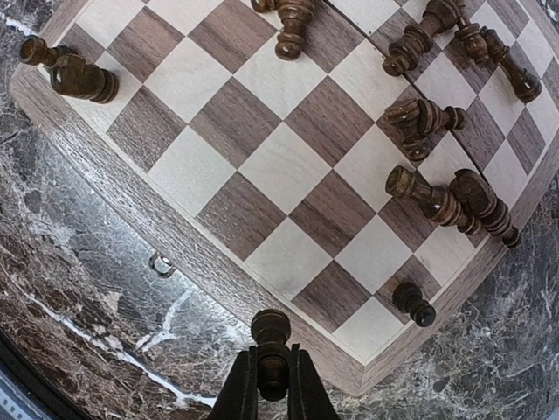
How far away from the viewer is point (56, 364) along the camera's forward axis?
0.18m

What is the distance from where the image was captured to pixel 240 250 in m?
0.14

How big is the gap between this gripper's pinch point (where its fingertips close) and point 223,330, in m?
0.09

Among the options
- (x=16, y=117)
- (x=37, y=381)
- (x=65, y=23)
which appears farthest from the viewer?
(x=37, y=381)

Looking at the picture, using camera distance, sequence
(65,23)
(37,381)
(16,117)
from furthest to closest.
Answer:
(37,381) → (16,117) → (65,23)

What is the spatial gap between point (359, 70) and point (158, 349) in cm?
20.0

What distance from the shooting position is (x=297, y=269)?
14.0 centimetres

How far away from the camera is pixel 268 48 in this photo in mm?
121

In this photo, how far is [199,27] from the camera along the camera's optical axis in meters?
0.12

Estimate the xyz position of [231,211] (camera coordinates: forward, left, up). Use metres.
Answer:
(0.134, 0.018, 0.000)

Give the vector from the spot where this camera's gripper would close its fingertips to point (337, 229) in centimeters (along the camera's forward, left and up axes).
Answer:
(4.3, -3.1, 4.3)

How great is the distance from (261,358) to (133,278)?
4.46 inches

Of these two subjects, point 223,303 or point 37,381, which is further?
point 37,381

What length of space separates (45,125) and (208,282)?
12.1 cm

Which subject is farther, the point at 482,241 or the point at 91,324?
the point at 91,324

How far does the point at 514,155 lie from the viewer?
13.2cm

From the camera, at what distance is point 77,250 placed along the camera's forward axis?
16.1 cm

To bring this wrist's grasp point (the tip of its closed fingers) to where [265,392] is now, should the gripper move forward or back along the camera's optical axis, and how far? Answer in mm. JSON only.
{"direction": "back", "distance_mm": 26}

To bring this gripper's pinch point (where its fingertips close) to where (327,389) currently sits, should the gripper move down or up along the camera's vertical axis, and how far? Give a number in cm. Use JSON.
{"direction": "down", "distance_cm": 7.4}

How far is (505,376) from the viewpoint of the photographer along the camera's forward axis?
194 millimetres

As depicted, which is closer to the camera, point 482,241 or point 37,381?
point 482,241

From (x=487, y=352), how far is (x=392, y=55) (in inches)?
9.38

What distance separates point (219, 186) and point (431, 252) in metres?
0.11

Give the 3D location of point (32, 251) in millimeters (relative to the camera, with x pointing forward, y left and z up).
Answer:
(160, 164, -28)

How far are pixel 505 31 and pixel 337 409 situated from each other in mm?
281

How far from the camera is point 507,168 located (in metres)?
0.13

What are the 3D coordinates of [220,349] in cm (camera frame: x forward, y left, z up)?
(17.4, 3.2, -8.8)
